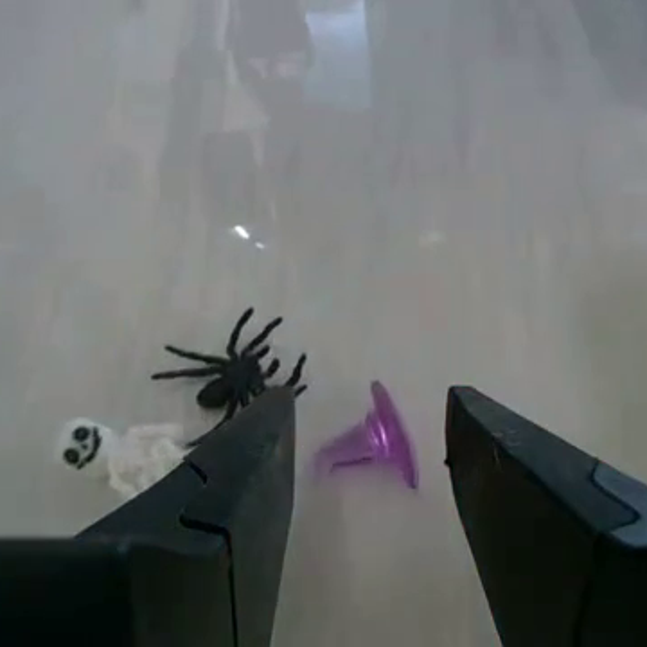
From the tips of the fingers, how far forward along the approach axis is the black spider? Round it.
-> 3 centimeters.
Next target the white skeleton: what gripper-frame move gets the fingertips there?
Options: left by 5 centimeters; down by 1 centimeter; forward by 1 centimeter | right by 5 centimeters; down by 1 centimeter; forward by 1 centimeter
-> left by 5 centimeters; down by 1 centimeter; forward by 1 centimeter
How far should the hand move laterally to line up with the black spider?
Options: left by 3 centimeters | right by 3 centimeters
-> left by 3 centimeters
